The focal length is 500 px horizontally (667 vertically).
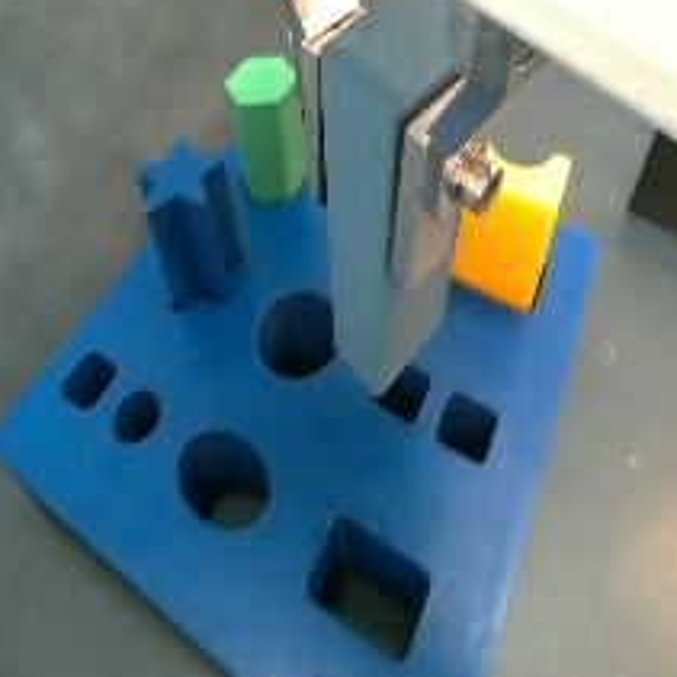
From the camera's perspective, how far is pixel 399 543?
0.203 meters

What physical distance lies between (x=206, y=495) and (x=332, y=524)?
8.2 centimetres

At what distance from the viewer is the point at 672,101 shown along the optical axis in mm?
63

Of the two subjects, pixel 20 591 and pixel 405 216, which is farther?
pixel 20 591

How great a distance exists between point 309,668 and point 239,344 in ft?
0.391

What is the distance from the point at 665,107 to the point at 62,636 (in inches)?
11.02

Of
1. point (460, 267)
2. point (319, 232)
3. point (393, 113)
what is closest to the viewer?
point (393, 113)

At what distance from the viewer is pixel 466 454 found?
26.2 cm

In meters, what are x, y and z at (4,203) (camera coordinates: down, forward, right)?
(-0.061, 0.298, -0.199)

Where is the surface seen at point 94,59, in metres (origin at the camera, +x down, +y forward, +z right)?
(-0.139, 0.329, -0.162)

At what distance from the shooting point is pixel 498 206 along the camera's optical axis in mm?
228

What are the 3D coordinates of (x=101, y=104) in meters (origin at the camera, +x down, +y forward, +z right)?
(-0.117, 0.330, -0.158)

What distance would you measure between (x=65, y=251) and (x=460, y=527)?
10.49 inches

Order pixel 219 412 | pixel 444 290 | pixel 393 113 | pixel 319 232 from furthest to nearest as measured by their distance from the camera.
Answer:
1. pixel 319 232
2. pixel 219 412
3. pixel 444 290
4. pixel 393 113

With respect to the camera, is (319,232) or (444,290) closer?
(444,290)

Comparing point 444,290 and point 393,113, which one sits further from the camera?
point 444,290

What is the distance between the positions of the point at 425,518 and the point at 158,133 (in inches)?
10.74

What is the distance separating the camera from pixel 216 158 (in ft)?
0.803

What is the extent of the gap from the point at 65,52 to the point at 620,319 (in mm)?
376

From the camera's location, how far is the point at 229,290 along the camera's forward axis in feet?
0.878

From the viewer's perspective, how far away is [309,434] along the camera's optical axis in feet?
0.749

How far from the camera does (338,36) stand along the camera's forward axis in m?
0.125

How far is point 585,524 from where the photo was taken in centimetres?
25.2
